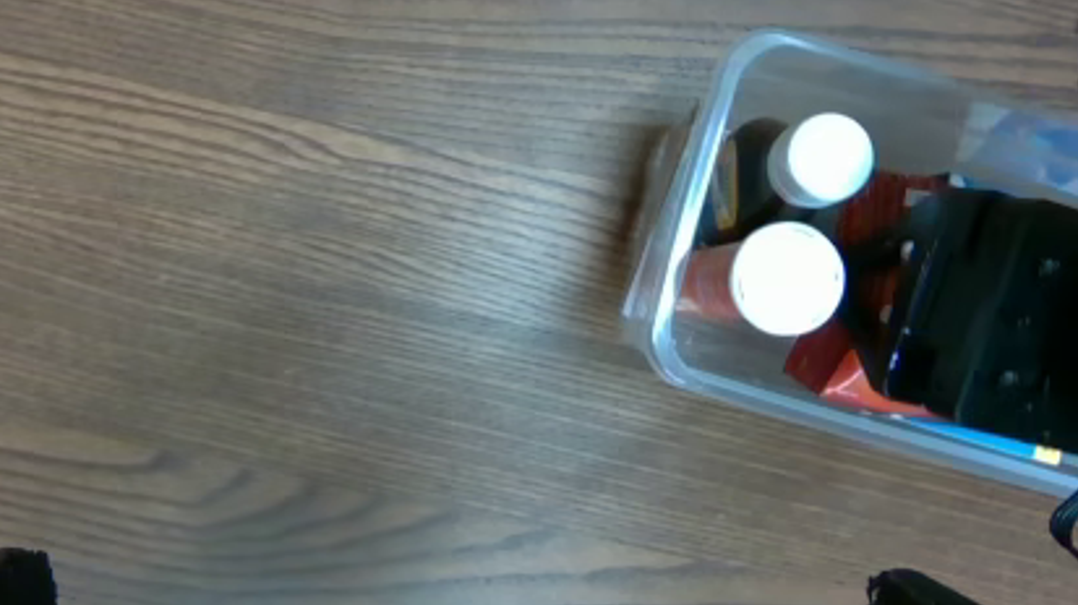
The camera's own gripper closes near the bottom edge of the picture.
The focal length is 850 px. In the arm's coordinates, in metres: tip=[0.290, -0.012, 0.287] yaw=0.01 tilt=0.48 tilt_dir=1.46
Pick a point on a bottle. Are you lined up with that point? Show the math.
Bottle: pixel (760, 282)
Spot straight below the gripper: (413, 383)
Gap right in the image ≈ 0.103 m
Gap up in the image ≈ 0.043 m
Image right, in the arm's axes = (cos(yaw), sin(yaw)) = (cos(0.01), sin(0.01)) = (1.000, 0.010)
Image up, in the arm's axes = (-sin(yaw), cos(yaw)) = (-0.010, 1.000)
Move = gap right · image right + gap up · image up = 0.103 · (1.000, 0.010) + 0.043 · (-0.010, 1.000) = (0.103, 0.044) m
New position = tip + move = (0.290, -0.012) + (0.103, 0.044) = (0.393, 0.032) m
Distance to move = √(0.103² + 0.044²) = 0.112 m
Lined up (within 0.02 m)? 0.112 ≥ 0.02, so no
